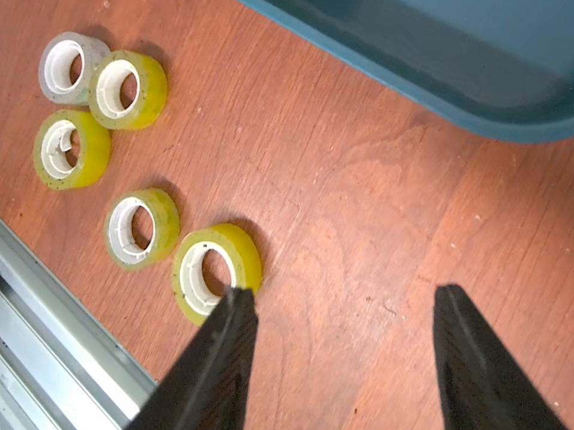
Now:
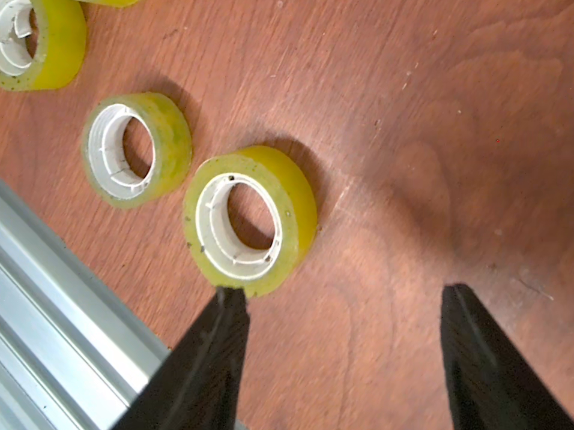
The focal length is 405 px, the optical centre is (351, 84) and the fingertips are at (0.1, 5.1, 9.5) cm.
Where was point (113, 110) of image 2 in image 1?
[127, 201]
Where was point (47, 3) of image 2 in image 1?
[86, 129]
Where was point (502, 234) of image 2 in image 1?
[373, 276]
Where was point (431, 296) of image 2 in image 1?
[333, 322]
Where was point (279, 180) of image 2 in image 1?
[235, 246]
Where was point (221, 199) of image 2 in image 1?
[197, 261]
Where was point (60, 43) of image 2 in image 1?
[94, 156]
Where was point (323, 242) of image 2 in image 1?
[265, 289]
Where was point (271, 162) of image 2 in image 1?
[231, 234]
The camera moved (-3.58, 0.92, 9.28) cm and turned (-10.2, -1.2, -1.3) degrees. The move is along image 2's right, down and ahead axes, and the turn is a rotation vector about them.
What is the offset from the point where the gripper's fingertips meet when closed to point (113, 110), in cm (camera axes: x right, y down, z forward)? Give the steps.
Match in image 1: (127, 201)
Lens distortion: small
Without the rotation = (127, 201) rotated by (10.2, 1.2, 1.3) degrees = (143, 120)
Parallax in x = 143 - 113 = 30 px
Pixels from centre = 143 - 351 = -208 px
Depth = (focal length * move right - pixels from centre * move ahead) / parallax = (405 * (-3.58) - (-208) * 9.28) / 30 = (-1449.9 - (-1930.24)) / 30 = 480.34 / 30 = 16.0 cm
Right of the camera = (x - centre x) * depth / focal length = (113 - 351) * 16.0 / 405 = -9.4 cm
Down from the camera = (y - centre y) * depth / focal length = (110 - 84) * 16.0 / 405 = 1.0 cm
Offset = (right, down, depth) - fingertips = (-9.4, 1.0, 16.0) - (0.1, 5.1, 9.5) = (-9.5, -4.1, 6.5) cm
Between the fingers? no
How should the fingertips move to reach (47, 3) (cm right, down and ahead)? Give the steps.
Match in image 1: (86, 129)
Lens distortion: small
Without the rotation = (86, 129) rotated by (10.2, 1.2, 1.3) degrees = (98, 51)
Parallax in x = 98 - 47 = 51 px
Pixels from centre = 98 - 351 = -253 px
Depth = (focal length * move right - pixels from centre * move ahead) / parallax = (405 * (-3.58) - (-253) * 9.28) / 51 = (-1449.9 - (-2347.84)) / 51 = 897.94 / 51 = 17.6 cm
Right of the camera: about -13.3 cm
Down from the camera: about -3.3 cm
Offset = (right, down, depth) - fingertips = (-13.3, -3.3, 17.6) - (0.1, 5.1, 9.5) = (-13.4, -8.4, 8.1) cm
Between the fingers? no
